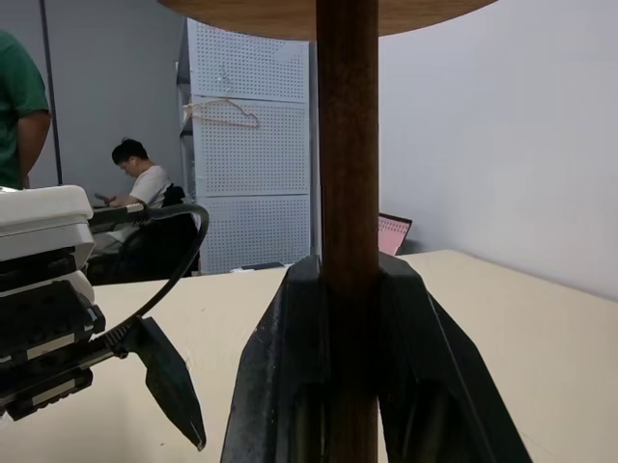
the surface at (305, 279) depth estimate: 7.7 centimeters
measured distance the surface at (357, 120) to the surface at (265, 320): 4.2 centimeters
depth to the surface at (27, 340): 14.4 centimeters
the surface at (32, 311) rearward offset from the surface at (351, 213): 7.2 centimeters
estimated depth of the surface at (265, 320): 7.1 centimeters
range to the surface at (372, 91): 7.5 centimeters
